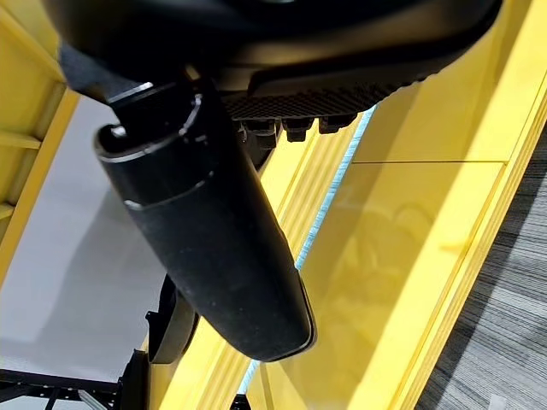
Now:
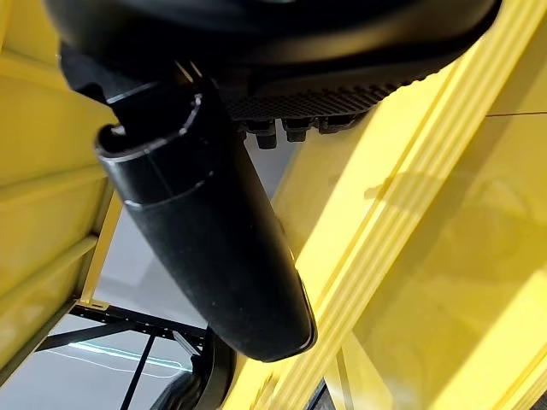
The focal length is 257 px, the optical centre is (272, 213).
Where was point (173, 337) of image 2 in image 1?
[78, 398]
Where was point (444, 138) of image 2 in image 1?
[304, 193]
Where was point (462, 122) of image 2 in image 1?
[316, 181]
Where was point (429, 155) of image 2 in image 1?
[295, 205]
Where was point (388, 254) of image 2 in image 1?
hidden
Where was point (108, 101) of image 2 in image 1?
on the gripper
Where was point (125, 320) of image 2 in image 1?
[17, 385]
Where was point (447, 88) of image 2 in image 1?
[303, 156]
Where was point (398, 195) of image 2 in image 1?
hidden
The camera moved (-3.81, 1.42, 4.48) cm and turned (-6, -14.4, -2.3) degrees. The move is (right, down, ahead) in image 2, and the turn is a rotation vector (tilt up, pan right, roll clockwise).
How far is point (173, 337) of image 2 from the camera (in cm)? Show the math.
Same point in image 1: (78, 398)
Lens distortion: small
With the camera's turn undone = (78, 398) rotated by (6, 14.4, 2.3) degrees = (167, 334)
Disparity in x = 167 - 173 = -6 px, too small to triangulate
Estimated depth ~ 86.3 cm
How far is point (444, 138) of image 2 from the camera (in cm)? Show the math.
Same point in image 1: (304, 193)
Lens distortion: small
With the camera's turn undone = (304, 193) rotated by (6, 14.4, 2.3) degrees = (376, 166)
Disparity in x = 376 - 444 = -68 px
Pixels from centre = 376 - 272 = 104 px
Depth = (focal length * move right - pixels from centre * move ahead) / disparity = (257 * (-3.81) - 104 * 4.48) / (-68) = (-979.17 - 465.92) / (-68) = -1445.09 / (-68) = 21.3 cm
